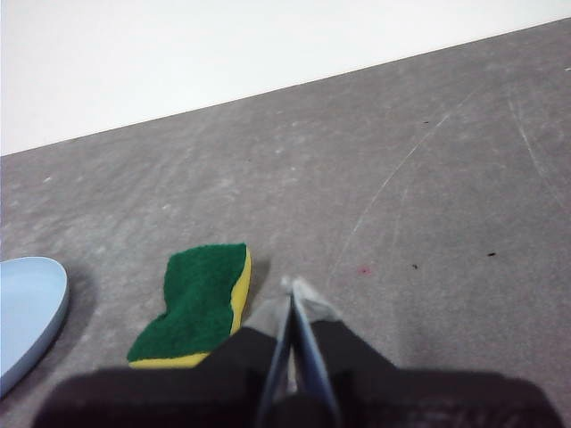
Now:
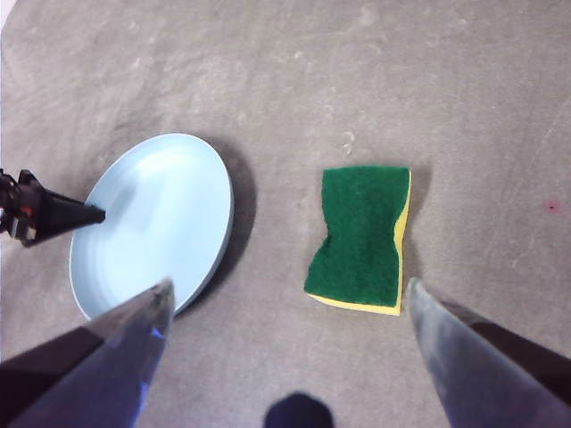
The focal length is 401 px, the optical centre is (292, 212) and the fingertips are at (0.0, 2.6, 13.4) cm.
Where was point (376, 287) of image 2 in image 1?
[207, 333]
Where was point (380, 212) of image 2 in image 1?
[218, 276]
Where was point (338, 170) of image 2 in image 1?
[183, 252]
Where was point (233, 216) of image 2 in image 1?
[62, 319]
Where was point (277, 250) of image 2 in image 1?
[106, 350]
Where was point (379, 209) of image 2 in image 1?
[217, 274]
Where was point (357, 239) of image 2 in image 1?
[192, 297]
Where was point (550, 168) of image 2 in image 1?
[359, 247]
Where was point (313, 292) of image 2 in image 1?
[137, 356]
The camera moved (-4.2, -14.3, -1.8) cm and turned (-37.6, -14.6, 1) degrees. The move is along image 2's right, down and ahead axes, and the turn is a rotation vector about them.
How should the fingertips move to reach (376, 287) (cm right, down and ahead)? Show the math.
Match in image 1: (207, 333)
Lens distortion: small
With the camera's turn undone = (207, 333) rotated by (37.6, 14.6, -1) degrees = (313, 59)
Disparity in y = 59 - 287 = -228 px
Pixels from centre = 59 - 212 = -153 px
Depth = (focal length * move down - pixels from centre * move ahead) / disparity = (401 * (-14.3) - (-153) * (-1.8)) / (-228) = (-5734.3 - 275.4) / (-228) = -6009.7 / (-228) = 26.4 cm
Right of the camera = (x - centre x) * depth / focal length = (376 - 292) * 26.4 / 401 = 5.5 cm
Down from the camera = (y - centre y) * depth / focal length = (287 - 212) * 26.4 / 401 = 4.9 cm
From the fingertips = (right, down, depth) - fingertips = (5.5, 4.9, 26.4) - (0.0, 2.6, 13.4) = (5.5, 2.3, 13.0) cm
Is that point where the fingertips would close? no
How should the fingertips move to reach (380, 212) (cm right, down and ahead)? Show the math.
Match in image 1: (218, 276)
Lens distortion: small
With the camera's turn undone = (218, 276) rotated by (37.6, 14.6, -1) degrees = (321, -6)
Disparity in y = -6 - 212 = -218 px
Pixels from centre = -6 - 212 = -218 px
Depth = (focal length * move down - pixels from centre * move ahead) / disparity = (401 * (-14.3) - (-218) * (-1.8)) / (-218) = (-5734.3 - 392.4) / (-218) = -6126.7 / (-218) = 28.1 cm
Right of the camera = (x - centre x) * depth / focal length = (380 - 292) * 28.1 / 401 = 6.2 cm
Down from the camera = (y - centre y) * depth / focal length = (212 - 212) * 28.1 / 401 = 0.0 cm
From the fingertips = (right, down, depth) - fingertips = (6.2, 0.0, 28.1) - (0.0, 2.6, 13.4) = (6.2, -2.6, 14.7) cm
Is that point where the fingertips would close? no
